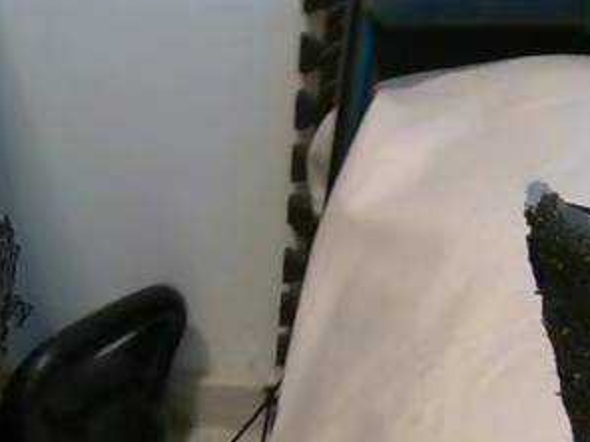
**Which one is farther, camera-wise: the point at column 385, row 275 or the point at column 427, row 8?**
point at column 427, row 8

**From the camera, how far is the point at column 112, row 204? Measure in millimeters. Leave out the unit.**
818

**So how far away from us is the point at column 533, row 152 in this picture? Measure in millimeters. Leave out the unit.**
367

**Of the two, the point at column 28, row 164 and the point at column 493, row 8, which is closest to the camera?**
point at column 493, row 8

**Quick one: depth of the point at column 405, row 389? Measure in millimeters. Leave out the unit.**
285

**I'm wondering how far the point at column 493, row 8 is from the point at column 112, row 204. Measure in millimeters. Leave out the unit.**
489

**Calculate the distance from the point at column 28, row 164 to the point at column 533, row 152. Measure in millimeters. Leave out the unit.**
568

